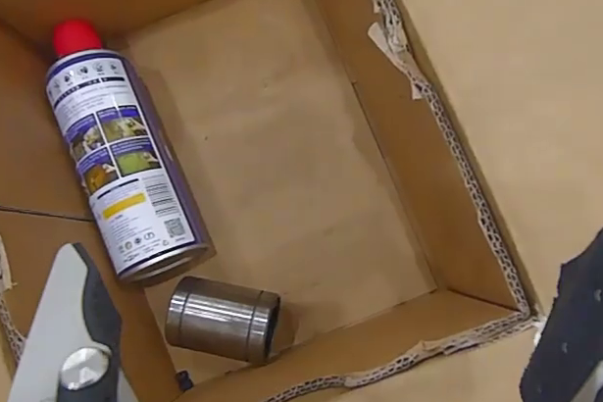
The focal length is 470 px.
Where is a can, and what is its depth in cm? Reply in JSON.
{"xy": [144, 210], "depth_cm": 30.6}
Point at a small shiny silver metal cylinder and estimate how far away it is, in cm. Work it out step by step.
Location: (219, 318)
Edges: (168, 307), (275, 331)
Size in the image = √((275 − 168)² + (331 − 307)²) = 110 px
True size ≈ 7.4 cm
Distance = focal length × true size ÷ size in the image = 470 × 7.4 ÷ 110 = 31.6 cm
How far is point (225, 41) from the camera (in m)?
0.377
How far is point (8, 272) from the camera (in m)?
0.224
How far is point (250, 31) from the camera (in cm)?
37.6
